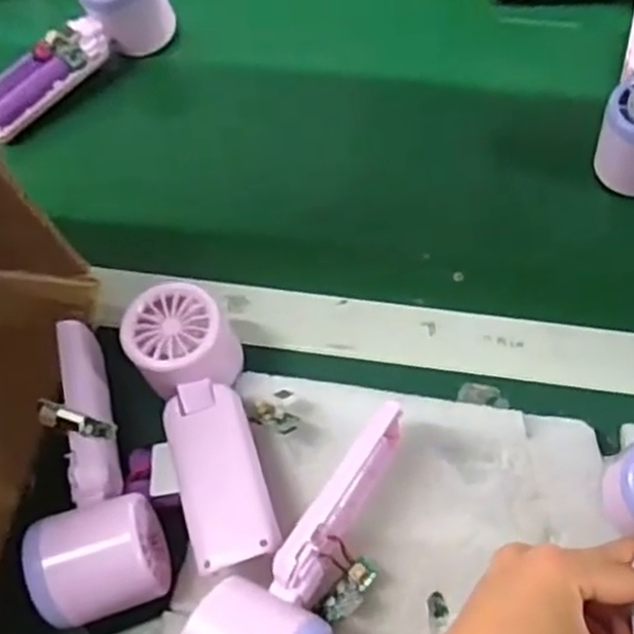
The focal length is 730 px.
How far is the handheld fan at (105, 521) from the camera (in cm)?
39.3
